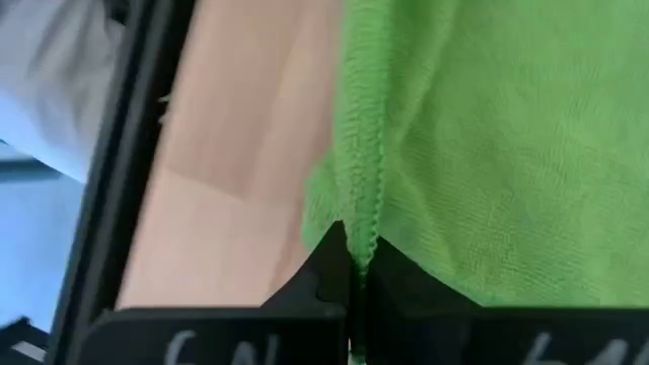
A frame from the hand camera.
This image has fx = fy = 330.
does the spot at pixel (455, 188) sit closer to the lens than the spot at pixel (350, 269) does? no
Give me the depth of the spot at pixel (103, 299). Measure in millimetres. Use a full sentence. The spot at pixel (103, 299) sits 163 mm from the camera.
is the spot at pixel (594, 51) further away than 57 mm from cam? yes
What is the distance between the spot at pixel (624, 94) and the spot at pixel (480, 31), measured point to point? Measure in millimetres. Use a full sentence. The straight-line distance between the spot at pixel (624, 94) and the spot at pixel (480, 31) is 54 mm.
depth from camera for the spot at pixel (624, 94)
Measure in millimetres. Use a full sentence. Judging by eye, the spot at pixel (624, 94) is 115 mm from the camera.
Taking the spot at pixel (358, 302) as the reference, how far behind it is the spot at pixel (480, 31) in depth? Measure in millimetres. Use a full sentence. The depth of the spot at pixel (480, 31) minus the depth of the spot at pixel (358, 302) comes out to 39 mm.
